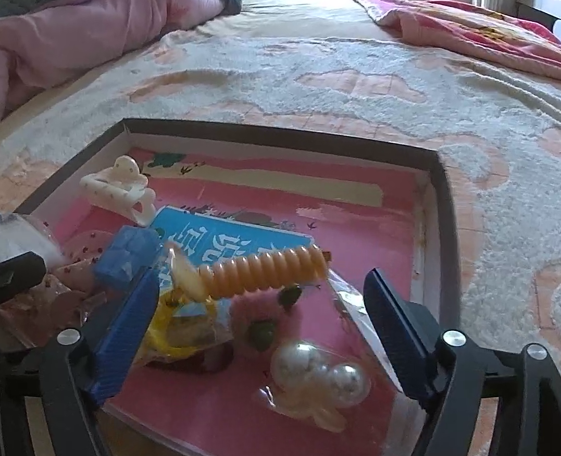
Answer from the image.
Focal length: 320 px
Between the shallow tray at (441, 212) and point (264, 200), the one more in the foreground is the shallow tray at (441, 212).
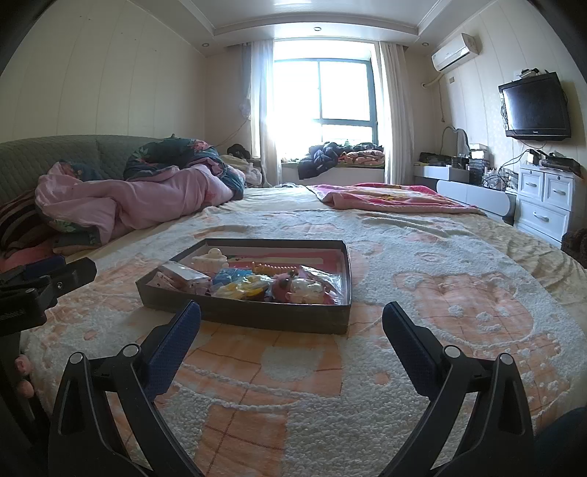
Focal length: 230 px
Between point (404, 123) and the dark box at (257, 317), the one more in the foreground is the dark box at (257, 317).
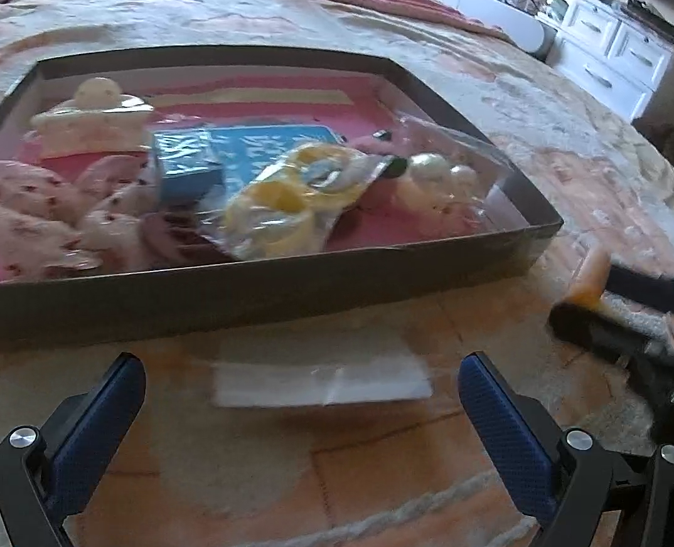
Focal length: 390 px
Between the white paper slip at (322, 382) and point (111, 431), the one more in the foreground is point (111, 431).
